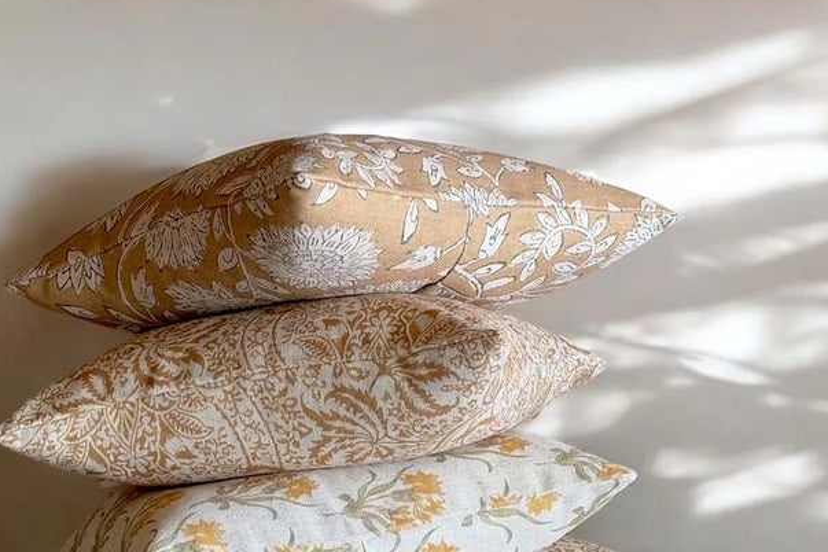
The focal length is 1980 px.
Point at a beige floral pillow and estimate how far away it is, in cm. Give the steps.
Position in the image: (338, 234)
Edge pixels: (14, 278), (668, 212)
Apparent size = sqrt((668 - 14)^2 + (278 - 212)^2) = 657 px
Physical size ≈ 56.7 cm
Depth = focal length * physical size / apparent size = 1980 * 56.7 / 657 = 170.9 cm
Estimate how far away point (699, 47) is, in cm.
196.7
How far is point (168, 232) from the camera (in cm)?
172.5
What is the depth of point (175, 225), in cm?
171.8
